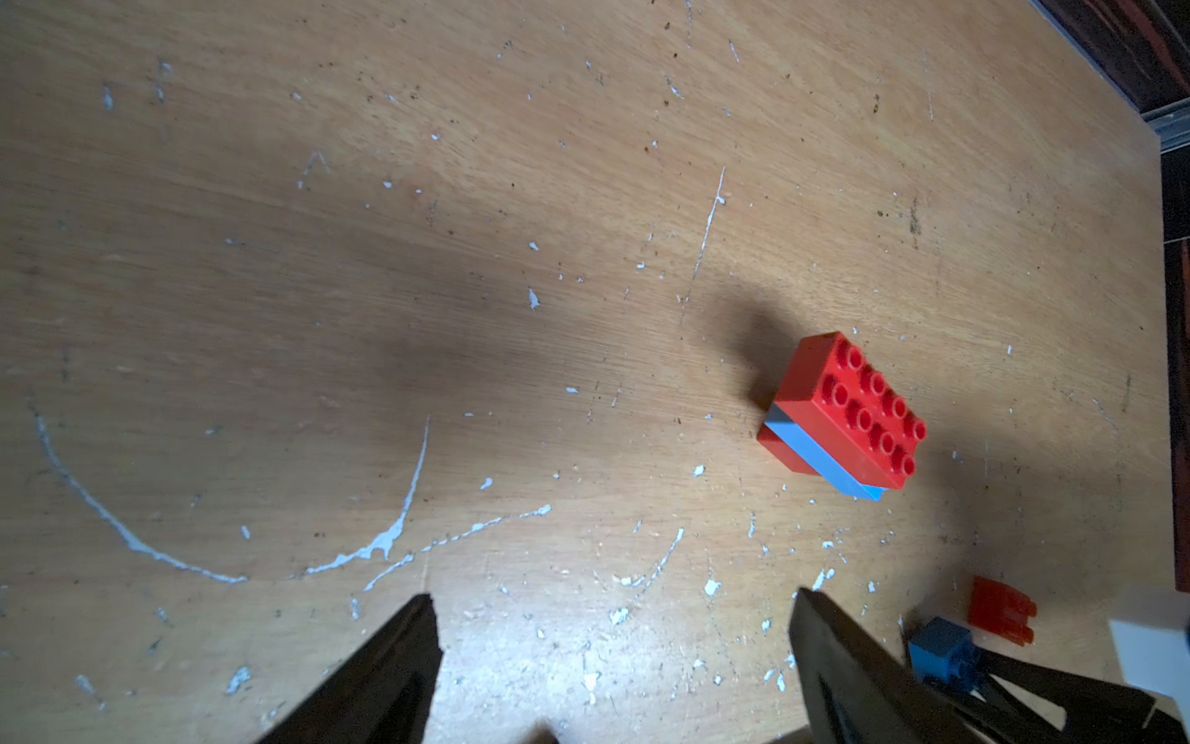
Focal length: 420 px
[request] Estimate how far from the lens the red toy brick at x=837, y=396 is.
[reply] Approximately 165 millimetres
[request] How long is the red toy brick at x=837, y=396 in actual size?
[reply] Approximately 70 millimetres
